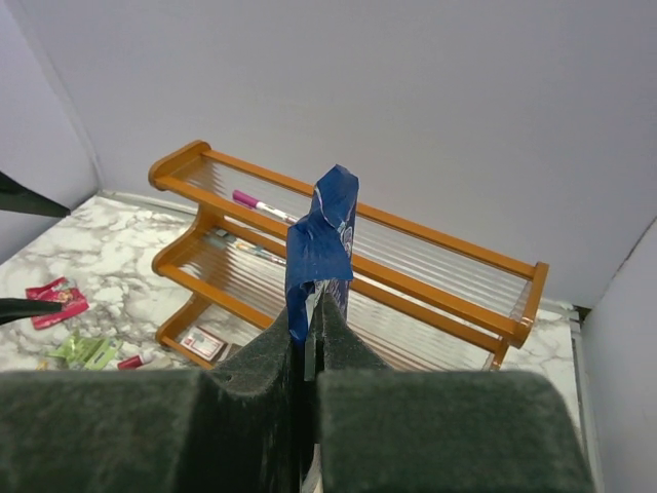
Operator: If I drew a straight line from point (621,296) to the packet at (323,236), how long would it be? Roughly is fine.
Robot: 29 inches
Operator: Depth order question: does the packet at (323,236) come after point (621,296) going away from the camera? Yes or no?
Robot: No.
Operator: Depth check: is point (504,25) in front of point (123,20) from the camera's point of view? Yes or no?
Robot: Yes.
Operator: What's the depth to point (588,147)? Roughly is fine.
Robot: Maybe 24 inches.
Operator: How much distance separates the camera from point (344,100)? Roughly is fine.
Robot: 27 inches or so.
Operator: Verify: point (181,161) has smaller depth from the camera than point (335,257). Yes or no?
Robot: No.
